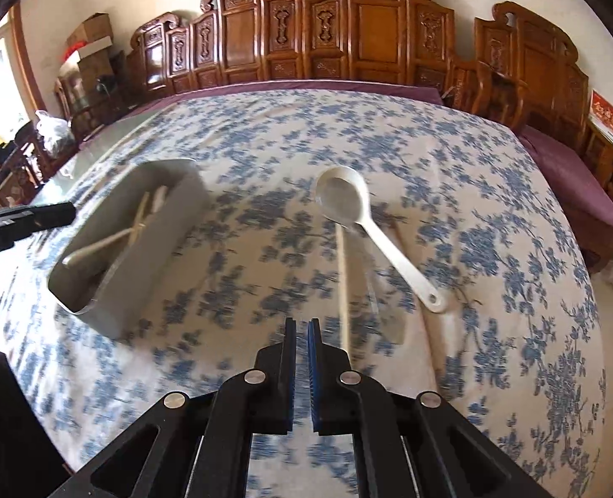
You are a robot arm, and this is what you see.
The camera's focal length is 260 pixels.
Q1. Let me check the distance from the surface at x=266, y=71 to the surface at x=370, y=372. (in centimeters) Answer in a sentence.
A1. Taking depth into account, the surface at x=266, y=71 and the surface at x=370, y=372 are 141.1 cm apart.

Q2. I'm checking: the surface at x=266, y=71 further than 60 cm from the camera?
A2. yes

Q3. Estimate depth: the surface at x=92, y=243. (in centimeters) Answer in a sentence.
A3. From where the picture was taken, the surface at x=92, y=243 is about 23.4 cm away.

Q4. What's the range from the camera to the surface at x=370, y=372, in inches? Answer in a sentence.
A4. Seen from the camera, the surface at x=370, y=372 lies at a depth of 6.3 in.

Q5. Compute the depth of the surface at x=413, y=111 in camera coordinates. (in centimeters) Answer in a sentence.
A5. The estimated depth of the surface at x=413, y=111 from the camera is 45.2 cm.

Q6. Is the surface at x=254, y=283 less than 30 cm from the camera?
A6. yes

